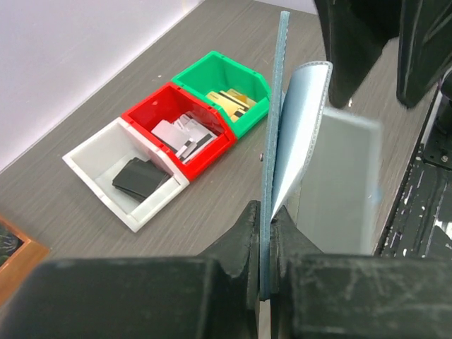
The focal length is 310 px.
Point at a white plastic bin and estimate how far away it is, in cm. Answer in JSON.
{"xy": [97, 159], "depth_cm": 55.5}
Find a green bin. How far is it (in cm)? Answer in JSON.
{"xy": [215, 74], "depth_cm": 66.4}
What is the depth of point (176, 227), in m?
0.514
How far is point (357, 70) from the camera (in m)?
0.241
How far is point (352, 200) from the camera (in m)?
0.187
